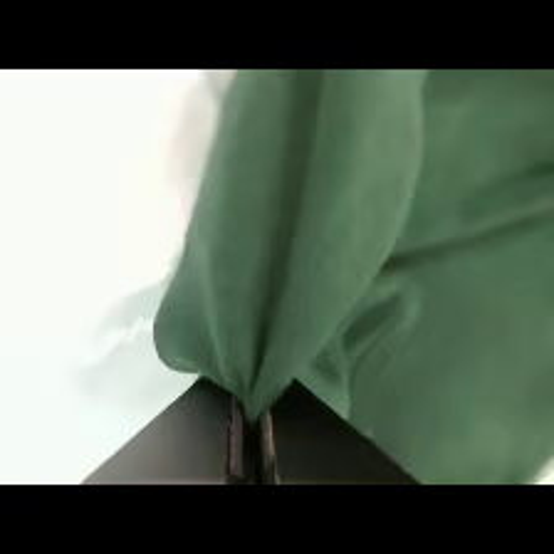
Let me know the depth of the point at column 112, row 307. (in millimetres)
275 mm
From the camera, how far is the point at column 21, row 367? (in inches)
10.3 in
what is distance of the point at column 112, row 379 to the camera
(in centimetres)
28.5 cm
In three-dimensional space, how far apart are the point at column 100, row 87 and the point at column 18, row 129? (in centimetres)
3.7 cm
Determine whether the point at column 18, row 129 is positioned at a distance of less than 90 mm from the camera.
No
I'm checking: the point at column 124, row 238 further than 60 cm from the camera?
No
